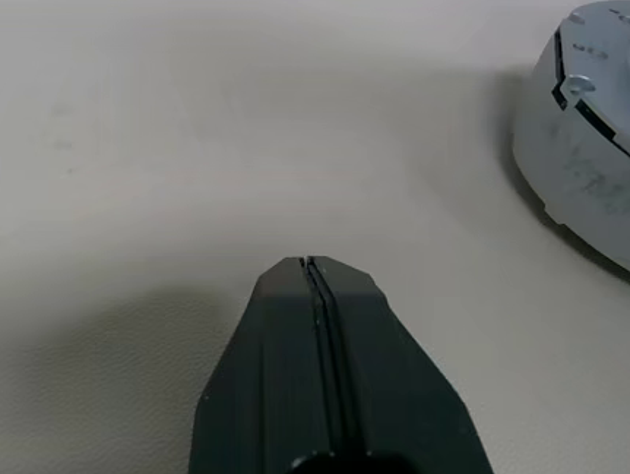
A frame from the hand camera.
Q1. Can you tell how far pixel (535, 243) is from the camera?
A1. 0.155 m

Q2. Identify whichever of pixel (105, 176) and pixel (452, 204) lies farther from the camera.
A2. Pixel (452, 204)

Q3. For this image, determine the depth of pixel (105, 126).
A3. 0.144 m

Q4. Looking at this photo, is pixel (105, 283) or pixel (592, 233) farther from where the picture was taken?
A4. Pixel (592, 233)

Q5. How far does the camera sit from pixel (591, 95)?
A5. 0.140 m

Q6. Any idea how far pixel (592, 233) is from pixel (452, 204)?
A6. 0.034 m

